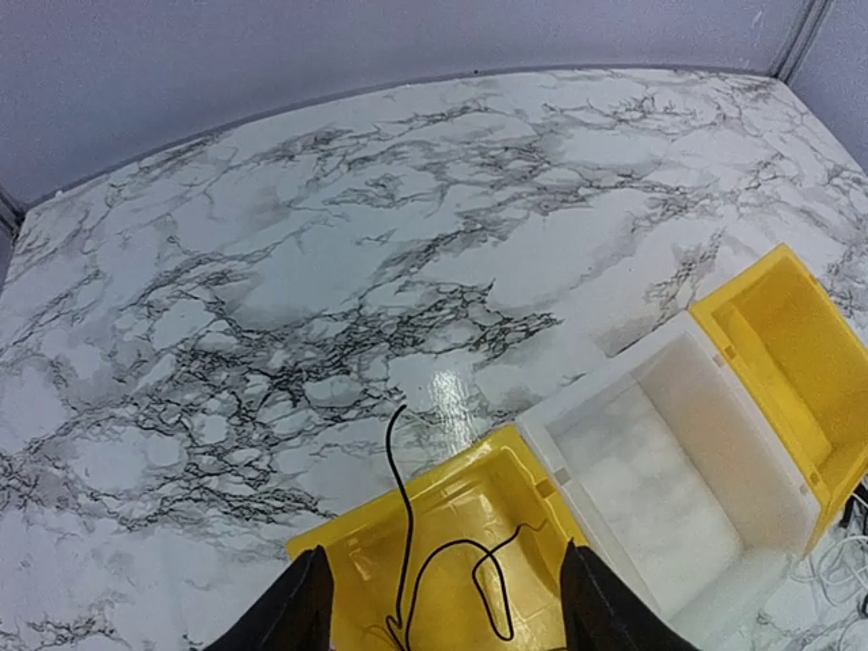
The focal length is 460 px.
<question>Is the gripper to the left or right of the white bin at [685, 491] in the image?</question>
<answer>Left</answer>
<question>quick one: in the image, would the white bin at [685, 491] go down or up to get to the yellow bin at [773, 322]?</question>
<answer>Up</answer>
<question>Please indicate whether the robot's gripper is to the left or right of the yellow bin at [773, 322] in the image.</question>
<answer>Left</answer>
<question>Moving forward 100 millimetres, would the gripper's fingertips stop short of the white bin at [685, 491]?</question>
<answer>Yes</answer>
